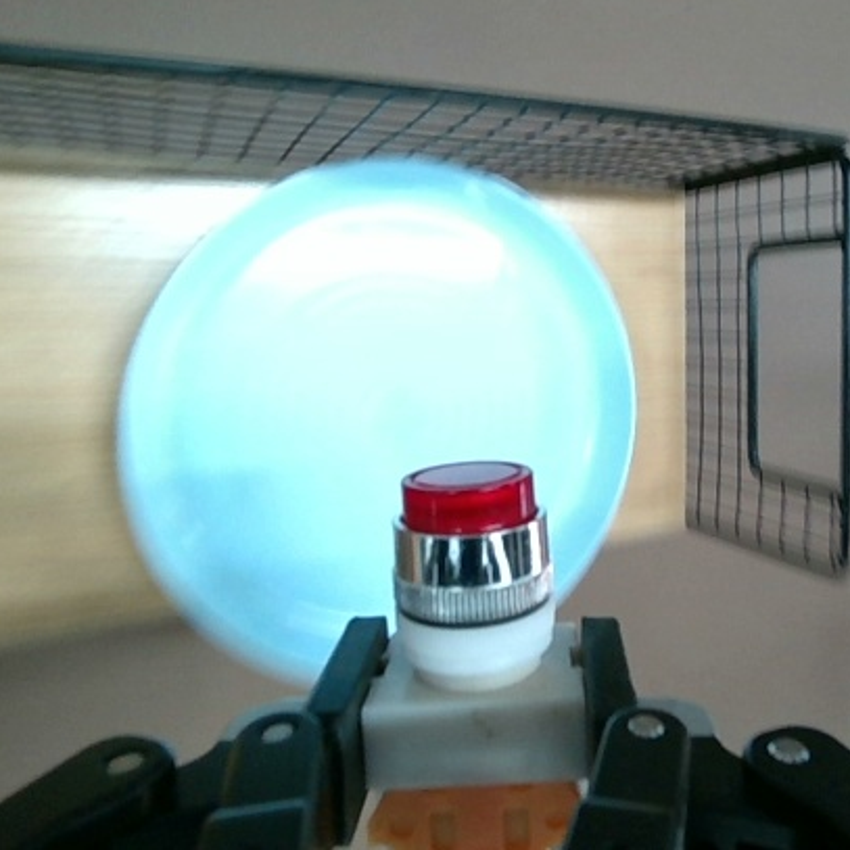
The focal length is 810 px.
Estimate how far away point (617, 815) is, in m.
0.090
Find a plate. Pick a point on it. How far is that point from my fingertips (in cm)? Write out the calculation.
Where the fingertips would meet: at (484, 663), depth ≈ 16.4 cm
Plate: at (391, 318), depth ≈ 30.9 cm
Forward = object depth − fingertip depth = 30.9 − 16.4 = 14.5 cm
Right of the fingertips ≈ -4.4 cm
Down from the fingertips ≈ -7.7 cm
Straight-line distance = √(forward² + right² + down²) = √(14.5² + (-4.4)² + (-7.7)²) = 17.0 cm
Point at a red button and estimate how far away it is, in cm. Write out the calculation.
Position in the image: (483, 496)
Edge pixels: (404, 498), (533, 498)
Apparent size = 533 − 404 = 129 px
Physical size ≈ 2.2 cm
Depth = focal length × physical size / apparent size = 810 × 2.2 / 129 = 13.8 cm
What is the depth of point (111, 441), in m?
0.292
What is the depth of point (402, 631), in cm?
14.0
